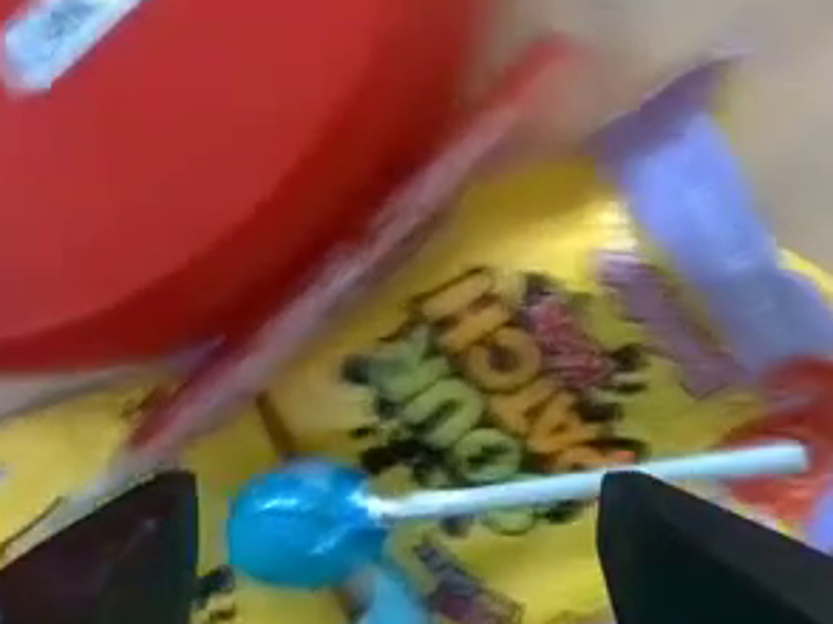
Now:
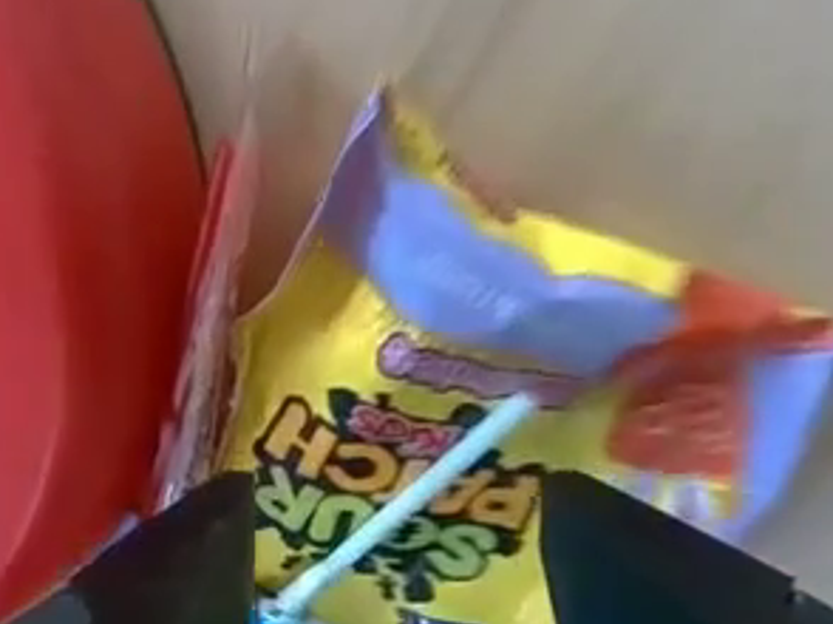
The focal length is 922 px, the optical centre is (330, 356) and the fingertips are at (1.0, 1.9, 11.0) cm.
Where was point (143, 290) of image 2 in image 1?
[400, 107]
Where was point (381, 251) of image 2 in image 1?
[654, 170]
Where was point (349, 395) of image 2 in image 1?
[545, 284]
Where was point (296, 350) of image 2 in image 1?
[504, 229]
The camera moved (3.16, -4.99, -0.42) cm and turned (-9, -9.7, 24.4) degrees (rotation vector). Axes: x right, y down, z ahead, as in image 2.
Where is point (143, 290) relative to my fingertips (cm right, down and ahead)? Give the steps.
Match in image 1: (400, 107)
Lens distortion: small
Without the rotation = (400, 107) rotated by (9, 9.7, -24.4) degrees = (413, -100)
Parallax in y = -100 − 290 = -390 px
Pixels from centre = -100 − 356 = -456 px
Depth = (focal length × move down − pixels from centre × move ahead) ÷ parallax = (922 × (-4.99) − (-456) × (-0.42)) ÷ (-390) = (-4600.78 − 191.52) ÷ (-390) = -4792.3 ÷ (-390) = 12.3 cm
Right of the camera = (x − centre x) × depth ÷ focal length = (143 − 330) × 12.3 ÷ 922 = -2.5 cm
Down from the camera = (y − centre y) × depth ÷ focal length = (290 − 356) × 12.3 ÷ 922 = -0.9 cm
Offset = (right, down, depth) − fingertips = (-2.5, -0.9, 12.3) − (1.0, 1.9, 11.0) = (-3.5, -2.8, 1.3) cm
Between the fingers? no
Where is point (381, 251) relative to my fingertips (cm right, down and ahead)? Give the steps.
Match in image 1: (654, 170)
Lens distortion: small
Without the rotation = (654, 170) rotated by (9, 9.7, -24.4) degrees = (706, -174)
Parallax in y = -174 − 251 = -425 px
Pixels from centre = -174 − 356 = -530 px
Depth = (focal length × move down − pixels from centre × move ahead) ÷ parallax = (922 × (-4.99) − (-530) × (-0.42)) ÷ (-425) = (-4600.78 − 222.6) ÷ (-425) = -4823.38 ÷ (-425) = 11.3 cm
Right of the camera = (x − centre x) × depth ÷ focal length = (381 − 330) × 11.3 ÷ 922 = 0.6 cm
Down from the camera = (y − centre y) × depth ÷ focal length = (251 − 356) × 11.3 ÷ 922 = -1.3 cm
Offset = (right, down, depth) − fingertips = (0.6, -1.3, 11.3) − (1.0, 1.9, 11.0) = (-0.4, -3.2, 0.3) cm
Between the fingers? no
